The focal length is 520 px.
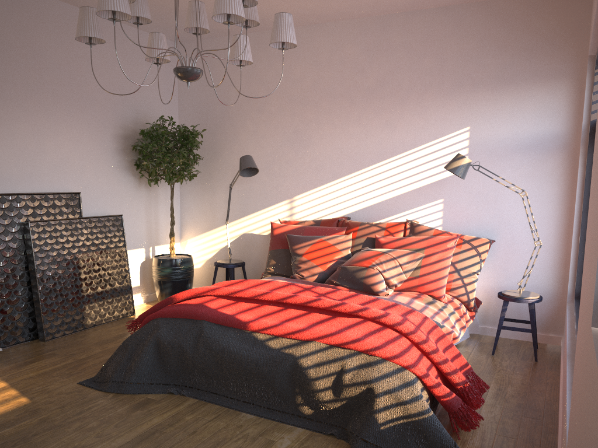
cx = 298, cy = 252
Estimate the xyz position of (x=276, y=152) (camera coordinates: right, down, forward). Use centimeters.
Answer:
(-24, -106, 549)

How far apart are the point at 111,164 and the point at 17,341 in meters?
1.92

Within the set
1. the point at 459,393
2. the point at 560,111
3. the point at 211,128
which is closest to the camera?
the point at 459,393

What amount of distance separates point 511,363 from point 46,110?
4.41 m

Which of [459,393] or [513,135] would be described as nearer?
[459,393]

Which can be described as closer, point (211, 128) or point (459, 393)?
point (459, 393)

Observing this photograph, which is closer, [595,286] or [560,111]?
[595,286]

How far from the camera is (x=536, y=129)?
4337 millimetres

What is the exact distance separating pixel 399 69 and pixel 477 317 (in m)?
2.38

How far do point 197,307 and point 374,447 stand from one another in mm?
1503

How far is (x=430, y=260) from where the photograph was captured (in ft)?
13.6

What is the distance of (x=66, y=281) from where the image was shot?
4555 millimetres

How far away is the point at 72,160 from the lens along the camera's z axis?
4.78 meters

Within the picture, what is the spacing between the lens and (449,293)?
426 cm

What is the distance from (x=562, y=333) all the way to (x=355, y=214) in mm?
2131

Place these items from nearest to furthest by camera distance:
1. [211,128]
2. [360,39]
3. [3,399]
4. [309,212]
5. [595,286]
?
[595,286]
[3,399]
[360,39]
[309,212]
[211,128]

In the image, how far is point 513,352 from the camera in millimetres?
4237

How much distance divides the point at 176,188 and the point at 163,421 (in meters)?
3.64

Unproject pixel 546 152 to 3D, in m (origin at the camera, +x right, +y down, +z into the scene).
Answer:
(2.07, -0.84, 4.32)

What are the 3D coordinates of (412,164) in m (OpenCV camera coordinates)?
(1.06, -0.83, 4.85)

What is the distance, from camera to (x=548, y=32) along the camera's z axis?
422 cm

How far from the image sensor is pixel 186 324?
11.2 ft

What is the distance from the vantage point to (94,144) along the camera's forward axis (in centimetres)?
500
